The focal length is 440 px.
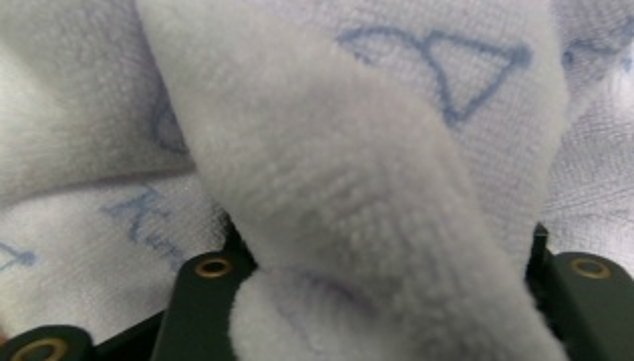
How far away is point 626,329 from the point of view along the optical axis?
0.07 m

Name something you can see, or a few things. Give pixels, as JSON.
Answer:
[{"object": "towel", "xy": [337, 132]}]

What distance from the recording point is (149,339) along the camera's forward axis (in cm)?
8.0

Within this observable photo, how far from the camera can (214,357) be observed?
0.209ft

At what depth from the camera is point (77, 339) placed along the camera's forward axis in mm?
70

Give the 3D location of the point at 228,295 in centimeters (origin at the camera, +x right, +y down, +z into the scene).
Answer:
(-1.6, 2.0, 7.8)

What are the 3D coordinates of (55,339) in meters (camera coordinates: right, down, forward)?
(-0.042, 0.025, 0.070)

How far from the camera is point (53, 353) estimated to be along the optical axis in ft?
0.22

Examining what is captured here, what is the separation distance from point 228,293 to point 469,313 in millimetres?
43

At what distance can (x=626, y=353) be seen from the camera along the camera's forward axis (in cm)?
6.0

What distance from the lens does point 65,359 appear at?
6.6cm

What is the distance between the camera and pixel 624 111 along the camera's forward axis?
96 millimetres
